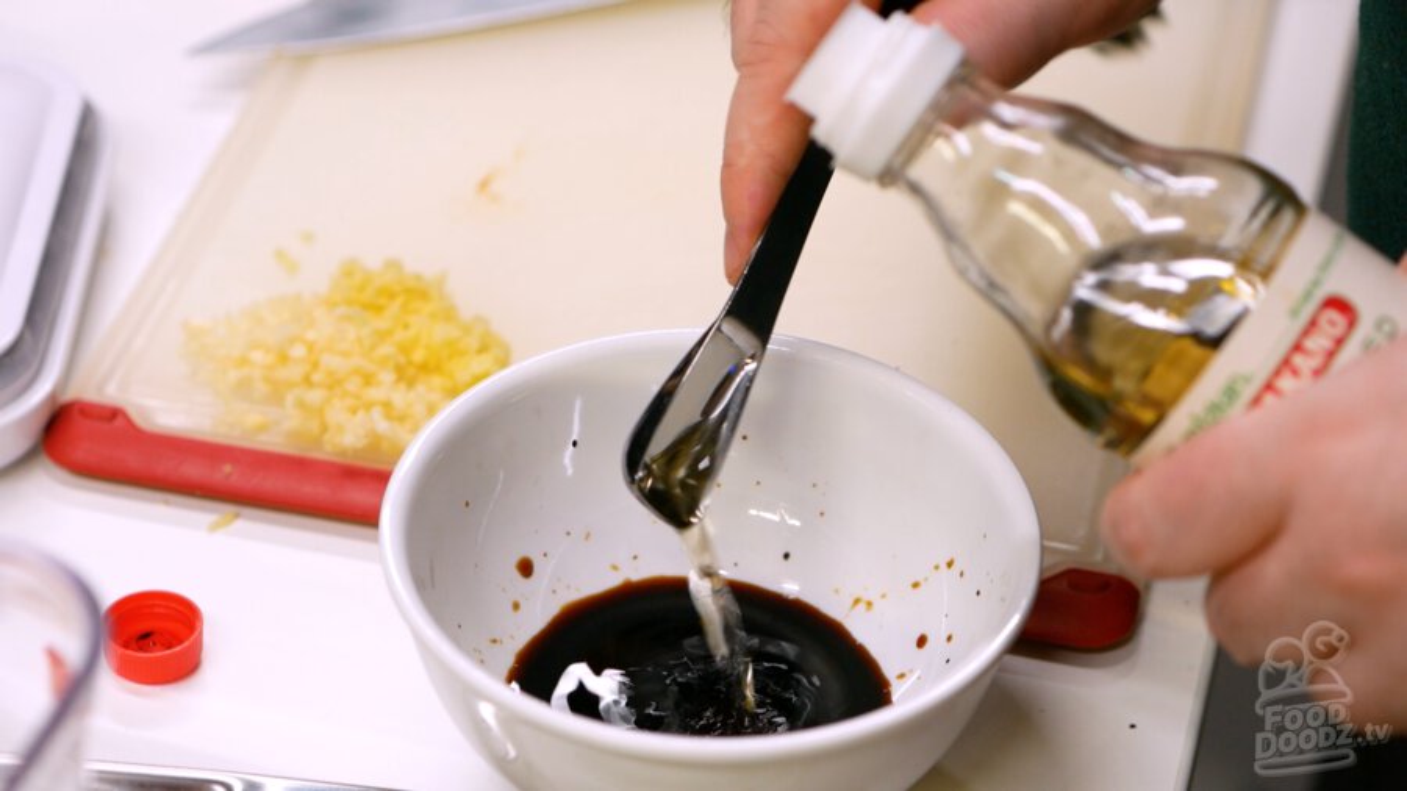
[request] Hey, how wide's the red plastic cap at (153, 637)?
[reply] 2.3cm
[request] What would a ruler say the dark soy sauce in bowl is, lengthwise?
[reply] 8.3cm
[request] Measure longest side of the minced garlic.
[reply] 8.2cm
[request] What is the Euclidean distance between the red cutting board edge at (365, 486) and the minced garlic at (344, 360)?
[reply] 3.9cm
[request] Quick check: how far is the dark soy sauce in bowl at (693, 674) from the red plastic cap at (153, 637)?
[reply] 13.1cm
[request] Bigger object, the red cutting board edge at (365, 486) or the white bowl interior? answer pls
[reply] the red cutting board edge
